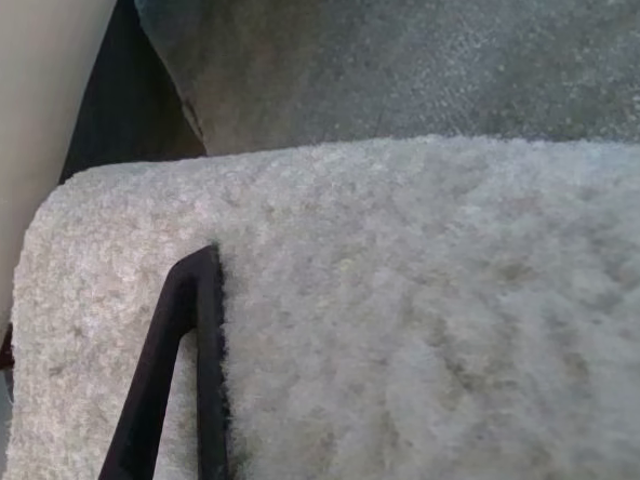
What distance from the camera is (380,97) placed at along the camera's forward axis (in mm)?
363

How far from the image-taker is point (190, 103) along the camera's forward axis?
19.48 inches

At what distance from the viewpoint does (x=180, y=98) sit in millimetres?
505

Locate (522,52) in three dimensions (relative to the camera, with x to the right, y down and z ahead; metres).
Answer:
(0.079, -0.075, 0.304)

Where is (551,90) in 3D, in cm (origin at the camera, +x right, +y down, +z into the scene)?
(8.8, -5.8, 29.5)

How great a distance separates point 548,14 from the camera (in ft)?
0.970

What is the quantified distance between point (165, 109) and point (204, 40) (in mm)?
55

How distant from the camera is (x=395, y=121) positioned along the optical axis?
1.171 ft

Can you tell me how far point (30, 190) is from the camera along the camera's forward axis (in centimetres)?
27.7

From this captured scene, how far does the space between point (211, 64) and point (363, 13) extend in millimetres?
140

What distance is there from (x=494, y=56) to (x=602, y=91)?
51mm

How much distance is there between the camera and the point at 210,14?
46.8cm

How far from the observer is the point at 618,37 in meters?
0.276

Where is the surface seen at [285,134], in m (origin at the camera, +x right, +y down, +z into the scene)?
(-0.022, -0.061, 0.419)

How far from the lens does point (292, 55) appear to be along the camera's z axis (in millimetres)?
410
